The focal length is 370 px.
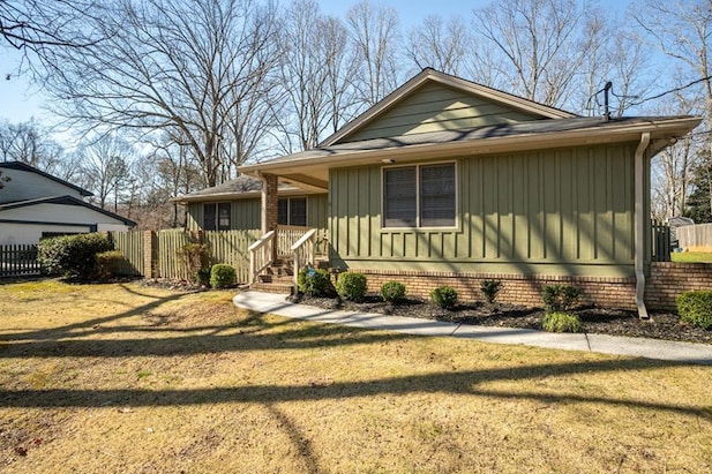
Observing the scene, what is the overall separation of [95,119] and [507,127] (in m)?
21.7

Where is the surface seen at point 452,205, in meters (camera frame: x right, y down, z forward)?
(2.06, -0.66, 7.94)

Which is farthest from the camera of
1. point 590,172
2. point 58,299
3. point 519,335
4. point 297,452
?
point 58,299

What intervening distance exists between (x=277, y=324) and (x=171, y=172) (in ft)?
103

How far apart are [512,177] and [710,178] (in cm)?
3298

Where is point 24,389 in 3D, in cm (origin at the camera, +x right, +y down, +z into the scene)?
(-355, 163, 406)

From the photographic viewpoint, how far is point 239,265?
11.0 metres

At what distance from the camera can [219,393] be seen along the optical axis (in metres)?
3.80

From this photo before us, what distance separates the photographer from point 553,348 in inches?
188

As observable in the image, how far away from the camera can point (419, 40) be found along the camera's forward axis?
26.2 meters

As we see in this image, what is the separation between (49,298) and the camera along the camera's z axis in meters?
9.42

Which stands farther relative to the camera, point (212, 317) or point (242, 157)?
point (242, 157)

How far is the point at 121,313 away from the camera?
7540mm

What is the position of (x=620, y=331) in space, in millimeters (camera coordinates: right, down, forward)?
(3877, 1386, 5452)

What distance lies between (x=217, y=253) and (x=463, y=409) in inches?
383

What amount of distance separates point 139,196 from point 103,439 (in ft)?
137

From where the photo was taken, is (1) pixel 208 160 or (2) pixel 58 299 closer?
(2) pixel 58 299

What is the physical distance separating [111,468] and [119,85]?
2349 cm

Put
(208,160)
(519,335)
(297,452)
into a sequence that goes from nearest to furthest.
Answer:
(297,452), (519,335), (208,160)

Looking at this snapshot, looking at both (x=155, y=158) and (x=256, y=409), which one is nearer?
(x=256, y=409)

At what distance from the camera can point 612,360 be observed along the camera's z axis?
4.30 m

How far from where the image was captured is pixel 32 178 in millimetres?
22727

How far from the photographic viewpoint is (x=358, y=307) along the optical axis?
7440mm
